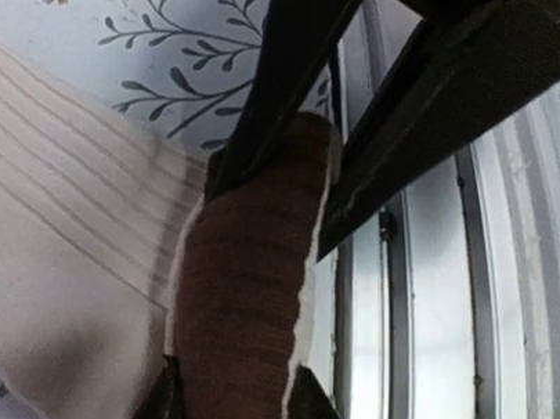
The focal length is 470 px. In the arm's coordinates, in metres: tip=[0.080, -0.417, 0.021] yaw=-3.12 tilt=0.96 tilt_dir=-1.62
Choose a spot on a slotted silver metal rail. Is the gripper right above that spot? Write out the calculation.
Slotted silver metal rail: at (447, 349)
Going straight down, the gripper lands at: (236, 387)
Error right in the image ~ 0.062 m
Error up in the image ~ 0.008 m
Image right, in the arm's axes = (cos(yaw), sin(yaw)) = (cos(-3.12), sin(-3.12)) = (-1.000, -0.022)
Image up, in the arm's axes = (-sin(yaw), cos(yaw)) = (0.022, -1.000)
Move = error right * image right + error up * image up = 0.062 * (-1.000, -0.022) + 0.008 * (0.022, -1.000) = (-0.062, -0.009) m
Goal = tip + move = (0.080, -0.417) + (-0.062, -0.009) = (0.018, -0.426) m
Distance to move = sqrt((-0.062)**2 + (-0.009)**2) = 0.063 m
Lined up (within 0.02 m)? 0.063 >= 0.02, so no
